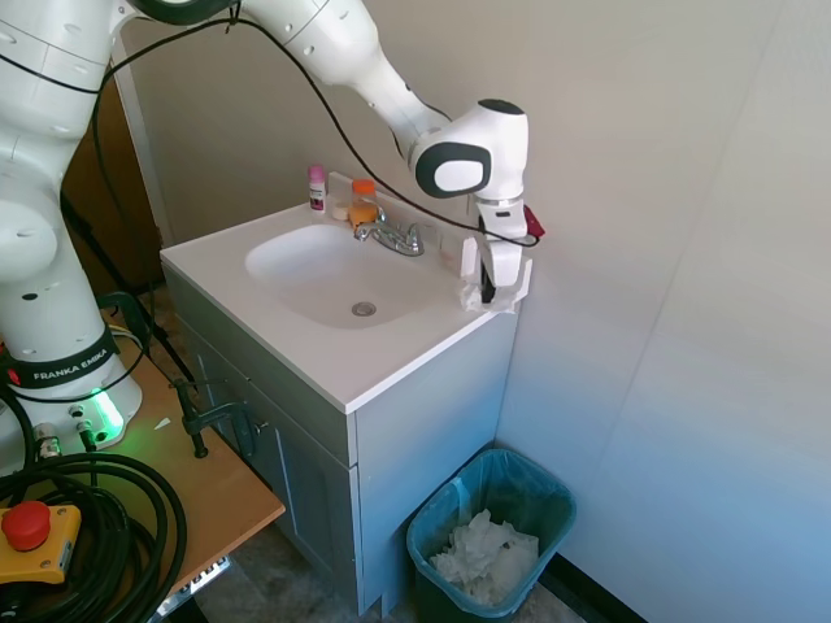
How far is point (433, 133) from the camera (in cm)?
71.2
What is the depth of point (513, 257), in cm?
76.3
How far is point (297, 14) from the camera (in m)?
0.551
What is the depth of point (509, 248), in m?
0.758
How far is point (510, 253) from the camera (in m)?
0.760
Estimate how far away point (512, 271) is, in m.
0.776
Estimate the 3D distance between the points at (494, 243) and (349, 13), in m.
0.356
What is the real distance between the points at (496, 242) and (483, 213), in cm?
4.8
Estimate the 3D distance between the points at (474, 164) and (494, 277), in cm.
17.4
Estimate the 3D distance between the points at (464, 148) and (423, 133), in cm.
7.2
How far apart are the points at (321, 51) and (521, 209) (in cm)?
36.0
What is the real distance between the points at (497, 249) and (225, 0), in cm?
45.8
